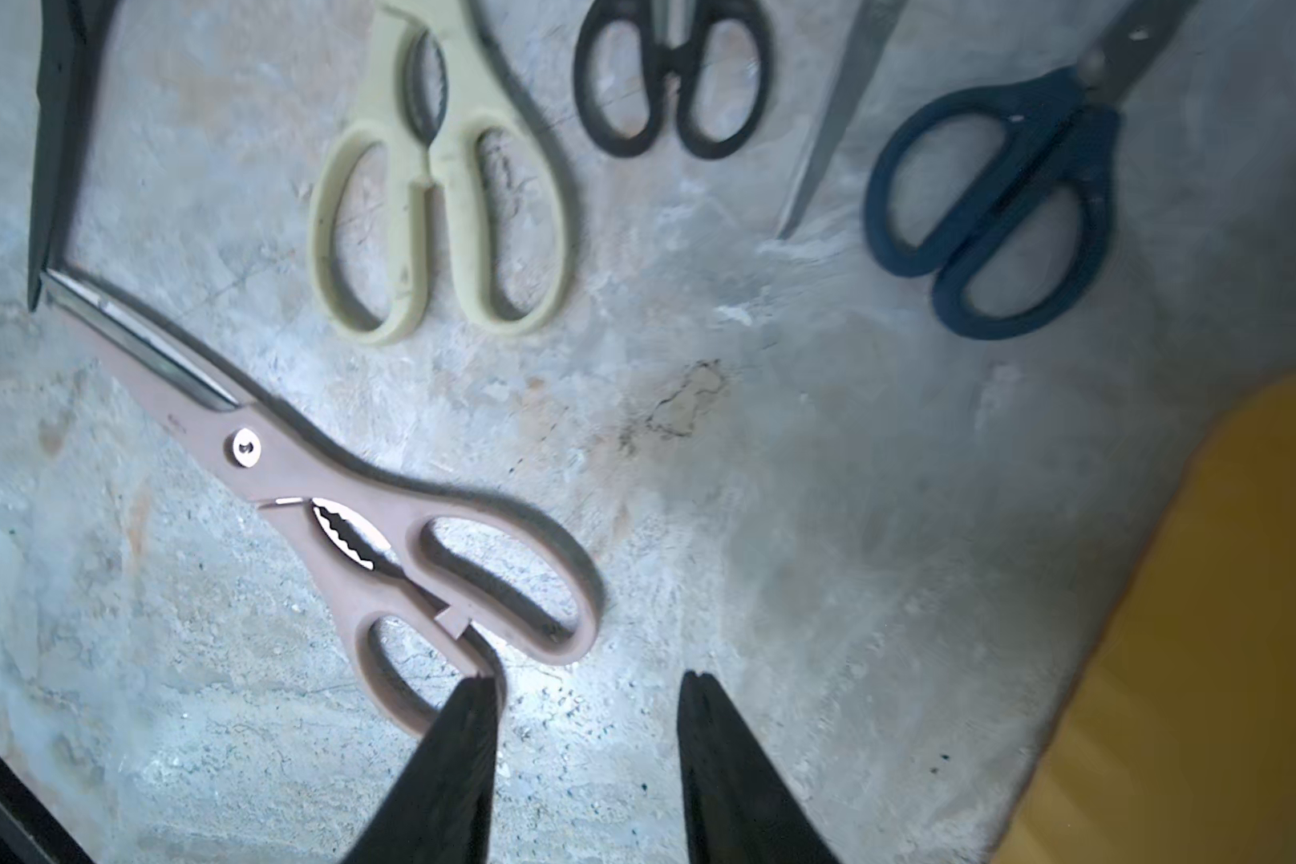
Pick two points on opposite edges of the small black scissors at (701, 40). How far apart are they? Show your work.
Physical span ≈ 5.9 cm
Edges: (579, 37), (770, 42)
Span in the image = √((770 − 579)² + (42 − 37)²) = 191 px
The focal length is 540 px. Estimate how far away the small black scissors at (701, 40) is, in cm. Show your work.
Distance from the camera = focal length × physical span / span in the image = 540 × 5.9 / 191 = 16.7 cm
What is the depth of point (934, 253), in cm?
16.2
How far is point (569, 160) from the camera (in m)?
0.17
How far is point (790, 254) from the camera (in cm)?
17.0
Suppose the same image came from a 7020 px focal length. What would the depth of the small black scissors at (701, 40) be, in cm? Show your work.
Distance from the camera = focal length × physical span / span in the image = 7020 × 5.9 / 191 = 216.8 cm
